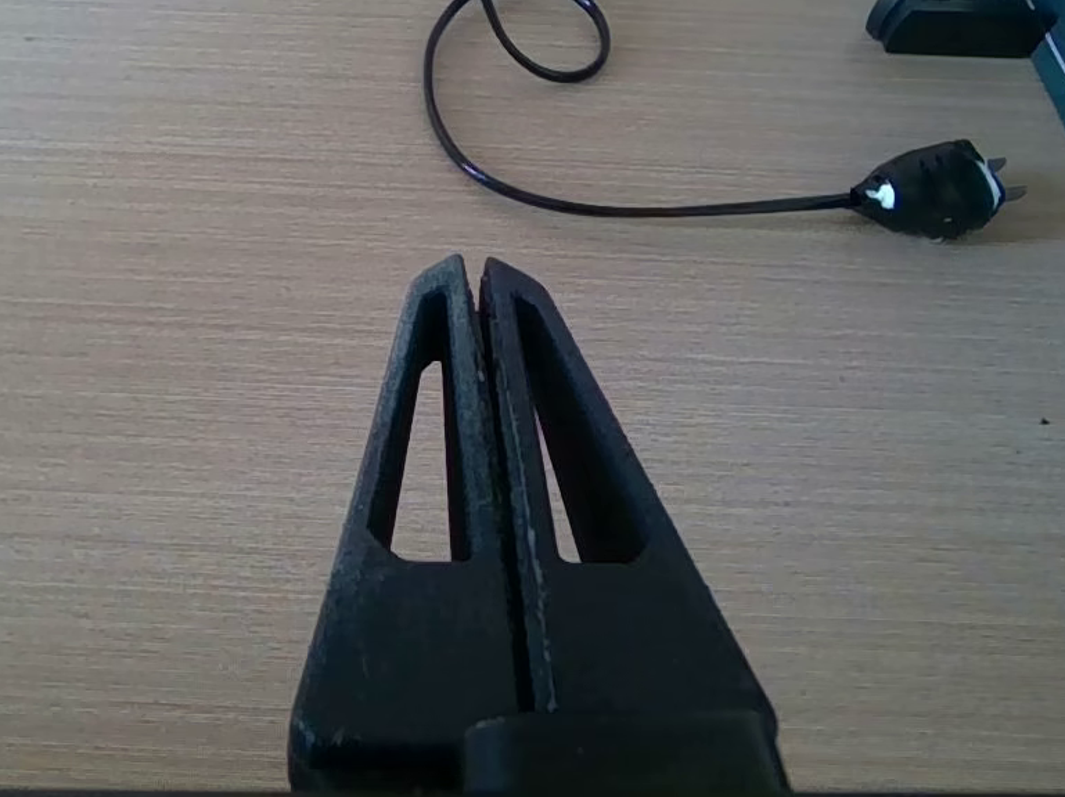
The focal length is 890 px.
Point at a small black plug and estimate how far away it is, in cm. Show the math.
Position in the image: (928, 195)
Edges: (918, 148), (954, 237)
Span in pixels = √((954 - 918)² + (237 - 148)²) = 96 px
Physical span ≈ 3.6 cm
Depth = focal length · physical span / span in pixels = 890 · 3.6 / 96 = 33.4 cm
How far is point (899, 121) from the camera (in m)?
0.382
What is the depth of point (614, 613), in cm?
7.6
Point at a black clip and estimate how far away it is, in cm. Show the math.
Position in the image: (953, 15)
Edges: (871, 12), (1042, 12)
Span in pixels = 1042 - 871 = 171 px
Physical span ≈ 7.3 cm
Depth = focal length · physical span / span in pixels = 890 · 7.3 / 171 = 38.0 cm
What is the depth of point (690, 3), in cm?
41.3
